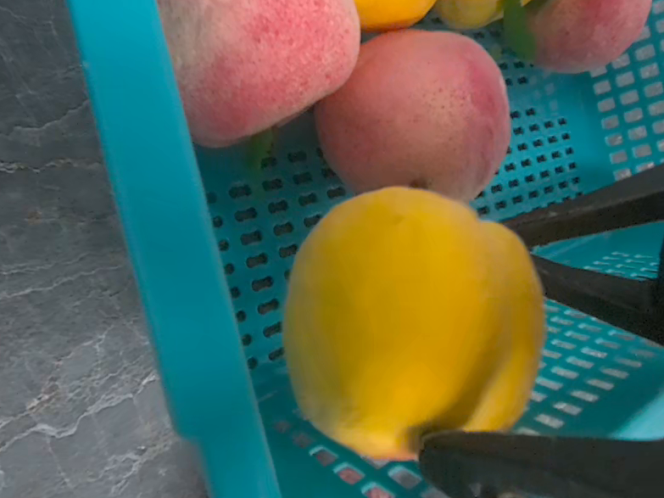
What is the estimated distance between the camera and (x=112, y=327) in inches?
7.94

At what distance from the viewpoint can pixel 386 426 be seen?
0.148 m

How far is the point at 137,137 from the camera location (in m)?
0.107

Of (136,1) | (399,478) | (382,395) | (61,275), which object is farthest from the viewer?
(61,275)

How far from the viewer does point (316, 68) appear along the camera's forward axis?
0.561 ft

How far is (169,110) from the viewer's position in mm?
111

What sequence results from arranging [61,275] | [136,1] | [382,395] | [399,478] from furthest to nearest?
[61,275]
[399,478]
[382,395]
[136,1]

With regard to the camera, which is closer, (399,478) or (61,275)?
(399,478)

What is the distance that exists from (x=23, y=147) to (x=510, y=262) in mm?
160

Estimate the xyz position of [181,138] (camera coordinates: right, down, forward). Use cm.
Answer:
(-3.0, -2.1, 11.2)

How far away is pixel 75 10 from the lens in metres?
0.103

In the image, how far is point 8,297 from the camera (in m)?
0.185

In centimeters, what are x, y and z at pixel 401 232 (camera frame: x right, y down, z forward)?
(1.8, -0.4, 14.7)

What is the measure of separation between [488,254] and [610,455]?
50 mm

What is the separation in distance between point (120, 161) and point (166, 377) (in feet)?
0.126

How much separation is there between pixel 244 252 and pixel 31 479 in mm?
101

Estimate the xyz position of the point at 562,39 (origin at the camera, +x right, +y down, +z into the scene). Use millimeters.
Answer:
(122, -104, 297)

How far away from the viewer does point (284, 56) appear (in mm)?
162

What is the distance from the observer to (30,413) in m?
0.186

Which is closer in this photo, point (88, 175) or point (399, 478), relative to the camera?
point (399, 478)

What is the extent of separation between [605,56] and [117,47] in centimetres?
27.4

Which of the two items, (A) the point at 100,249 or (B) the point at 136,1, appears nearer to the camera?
(B) the point at 136,1
